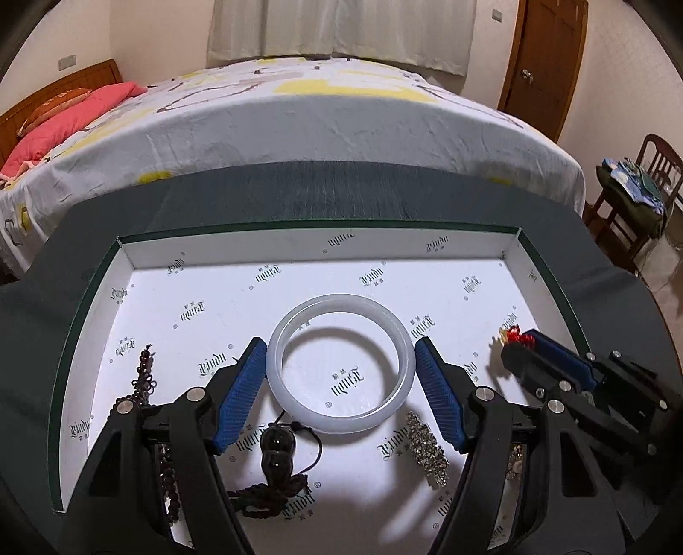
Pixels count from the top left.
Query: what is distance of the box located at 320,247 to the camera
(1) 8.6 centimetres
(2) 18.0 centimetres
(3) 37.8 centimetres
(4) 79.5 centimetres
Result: 2
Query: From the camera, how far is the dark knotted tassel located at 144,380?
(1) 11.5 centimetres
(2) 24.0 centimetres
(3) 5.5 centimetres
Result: 1
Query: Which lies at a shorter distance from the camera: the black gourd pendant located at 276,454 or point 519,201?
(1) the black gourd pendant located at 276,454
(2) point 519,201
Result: 1
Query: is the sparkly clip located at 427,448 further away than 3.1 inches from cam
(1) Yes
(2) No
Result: 1
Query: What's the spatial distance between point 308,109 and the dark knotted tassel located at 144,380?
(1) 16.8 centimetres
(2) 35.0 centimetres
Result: 2
